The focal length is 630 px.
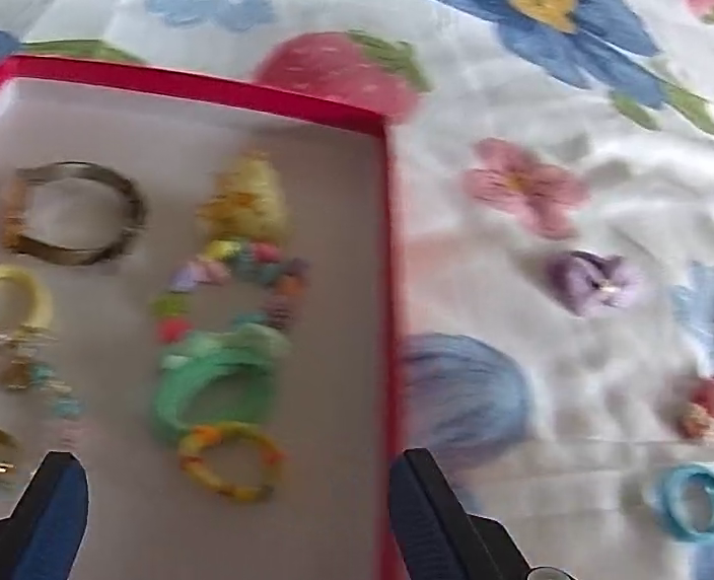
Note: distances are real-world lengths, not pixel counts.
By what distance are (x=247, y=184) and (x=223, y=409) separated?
9.3 centimetres

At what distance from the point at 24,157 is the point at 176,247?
3.86 inches

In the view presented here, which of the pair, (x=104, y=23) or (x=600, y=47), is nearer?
(x=104, y=23)

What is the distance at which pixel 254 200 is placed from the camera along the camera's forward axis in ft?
0.814

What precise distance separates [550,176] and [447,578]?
1.061 ft

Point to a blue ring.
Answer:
(694, 502)

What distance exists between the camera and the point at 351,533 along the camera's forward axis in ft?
0.630

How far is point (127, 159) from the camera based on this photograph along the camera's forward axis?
28.7 cm

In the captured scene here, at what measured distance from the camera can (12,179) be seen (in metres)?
0.234

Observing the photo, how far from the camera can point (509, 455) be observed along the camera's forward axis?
227 millimetres

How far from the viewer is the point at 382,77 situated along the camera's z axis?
0.390 meters

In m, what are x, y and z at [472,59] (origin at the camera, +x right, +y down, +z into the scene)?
(0.089, -0.168, 0.434)

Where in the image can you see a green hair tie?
[216, 389]

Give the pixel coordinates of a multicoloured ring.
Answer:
(232, 466)

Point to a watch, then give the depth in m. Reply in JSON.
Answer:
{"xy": [70, 216], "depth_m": 0.253}

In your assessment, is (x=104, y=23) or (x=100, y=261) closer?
(x=100, y=261)

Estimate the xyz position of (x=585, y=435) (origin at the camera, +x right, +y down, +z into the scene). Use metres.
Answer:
(0.097, 0.059, 0.245)

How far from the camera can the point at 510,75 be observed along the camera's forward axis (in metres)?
0.434

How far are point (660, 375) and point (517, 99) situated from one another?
0.708 feet

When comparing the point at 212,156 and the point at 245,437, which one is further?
the point at 212,156

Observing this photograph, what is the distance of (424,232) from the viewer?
0.308m
